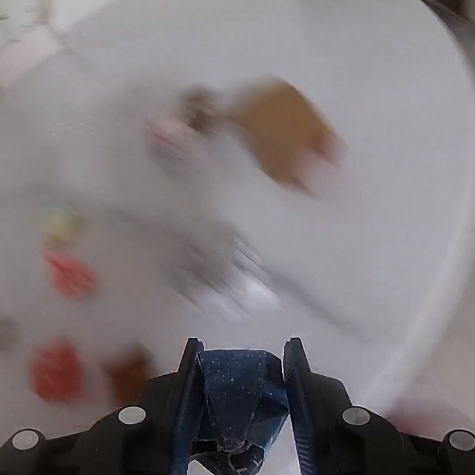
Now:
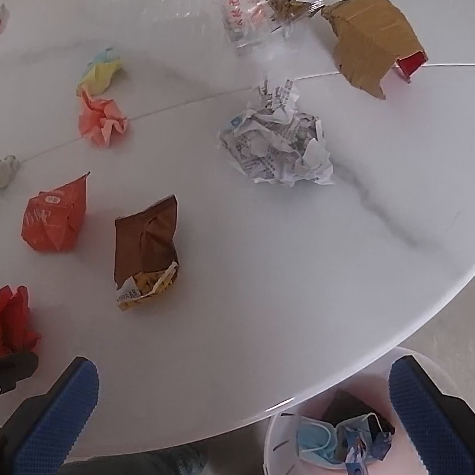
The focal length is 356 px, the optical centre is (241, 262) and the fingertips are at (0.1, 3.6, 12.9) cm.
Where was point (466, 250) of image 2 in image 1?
[400, 320]
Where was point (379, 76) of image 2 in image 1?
[293, 170]
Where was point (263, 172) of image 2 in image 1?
[210, 304]
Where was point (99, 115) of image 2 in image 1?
[69, 274]
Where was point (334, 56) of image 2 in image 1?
[255, 155]
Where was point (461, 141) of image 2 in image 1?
[388, 205]
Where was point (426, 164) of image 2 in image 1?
[355, 245]
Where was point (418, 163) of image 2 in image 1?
[347, 246]
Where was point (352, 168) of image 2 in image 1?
[287, 273]
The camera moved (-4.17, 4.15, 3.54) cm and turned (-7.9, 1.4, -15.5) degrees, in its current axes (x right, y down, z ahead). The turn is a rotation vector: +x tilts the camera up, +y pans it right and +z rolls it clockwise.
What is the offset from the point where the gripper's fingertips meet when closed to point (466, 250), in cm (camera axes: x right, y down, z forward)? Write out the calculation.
Same point in image 1: (400, 320)
Lens distortion: too large to triangulate
Depth by eye: about 18.2 cm
Right of the camera: about 13.4 cm
Down from the camera: about -0.7 cm
From the fingertips = (right, down, depth) - fingertips = (13.4, -0.7, 18.2) - (0.1, 3.6, 12.9) = (13.3, -4.3, 5.3) cm
Between the fingers? no
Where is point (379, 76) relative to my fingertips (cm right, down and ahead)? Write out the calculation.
Same point in image 1: (293, 170)
Lens distortion: too large to triangulate
Depth by eye: about 20.2 cm
Right of the camera: about 9.2 cm
Down from the camera: about -12.5 cm
From the fingertips = (right, down, depth) - fingertips = (9.2, -12.5, 20.2) - (0.1, 3.6, 12.9) = (9.1, -16.1, 7.3) cm
Between the fingers? no
